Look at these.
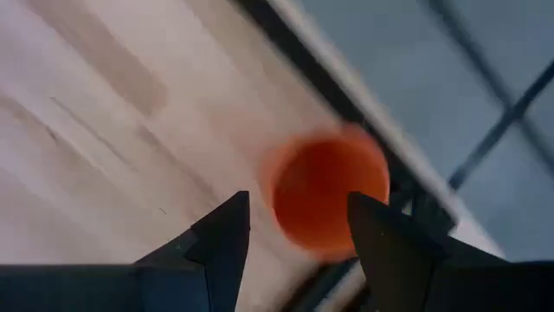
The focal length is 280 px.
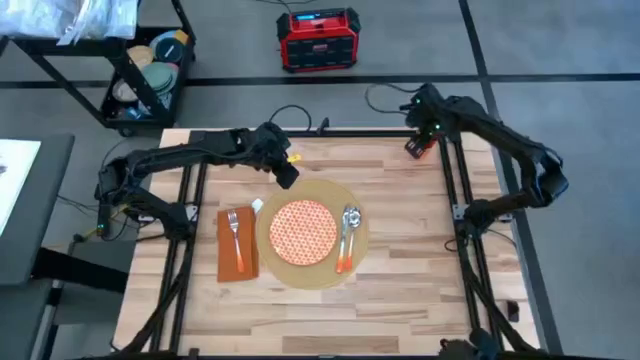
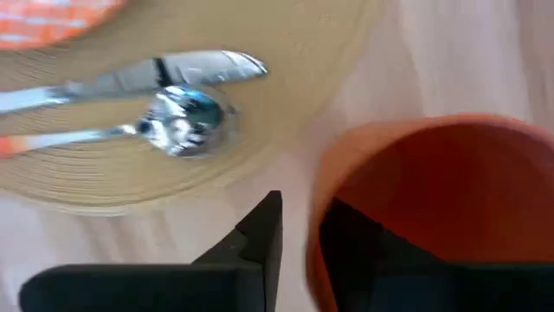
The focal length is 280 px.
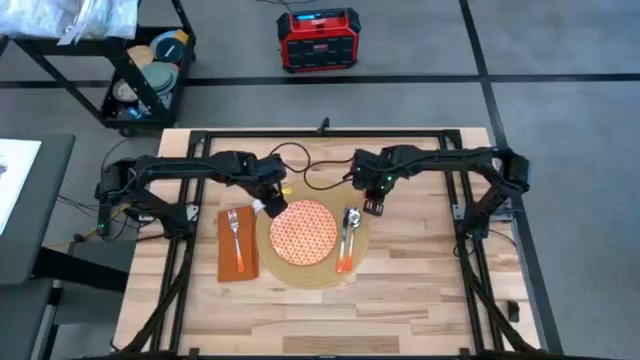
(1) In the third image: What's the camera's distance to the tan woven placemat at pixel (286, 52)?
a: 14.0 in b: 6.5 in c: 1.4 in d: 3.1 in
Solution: b
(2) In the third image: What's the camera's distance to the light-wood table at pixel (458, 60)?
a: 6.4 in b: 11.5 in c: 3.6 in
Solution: a
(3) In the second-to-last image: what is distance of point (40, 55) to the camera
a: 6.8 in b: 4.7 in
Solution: a
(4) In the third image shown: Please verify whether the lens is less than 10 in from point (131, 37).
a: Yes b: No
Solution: a
